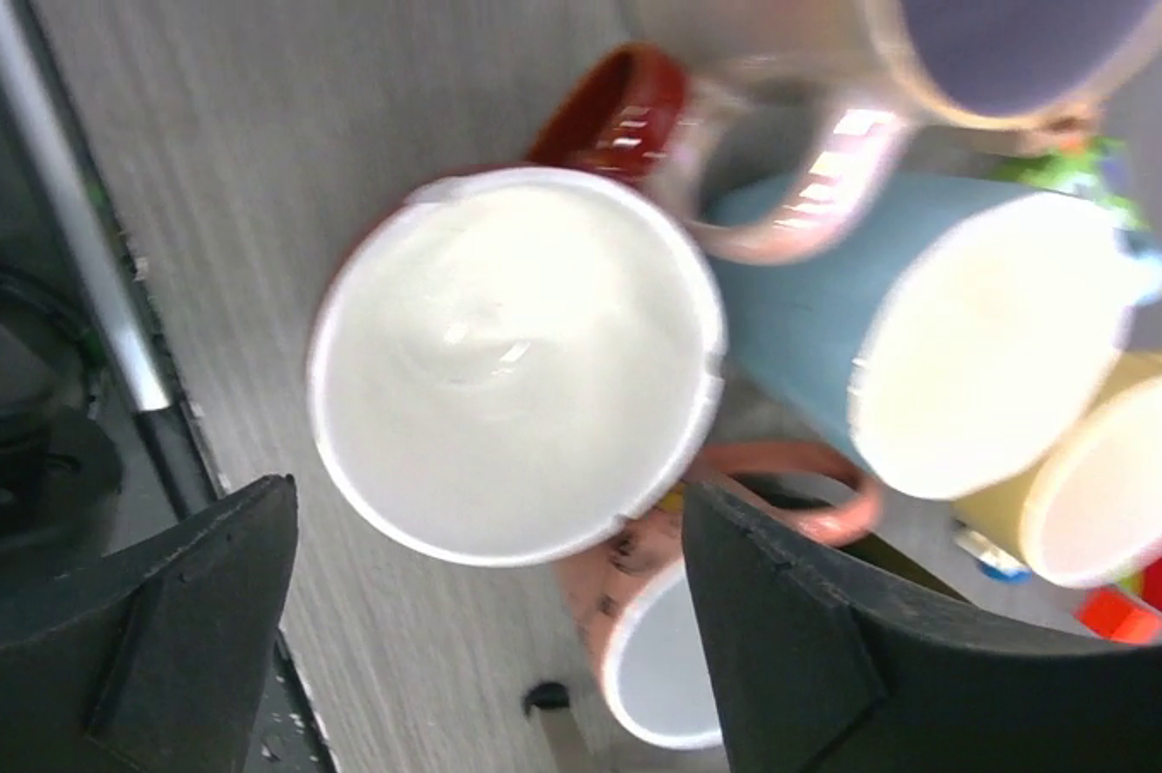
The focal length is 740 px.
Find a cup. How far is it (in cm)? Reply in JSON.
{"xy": [515, 358], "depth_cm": 25.8}
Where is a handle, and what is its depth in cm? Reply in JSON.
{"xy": [842, 517], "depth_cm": 24.2}
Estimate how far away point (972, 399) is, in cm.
19.1
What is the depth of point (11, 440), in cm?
12.3
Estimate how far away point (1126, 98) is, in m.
0.30
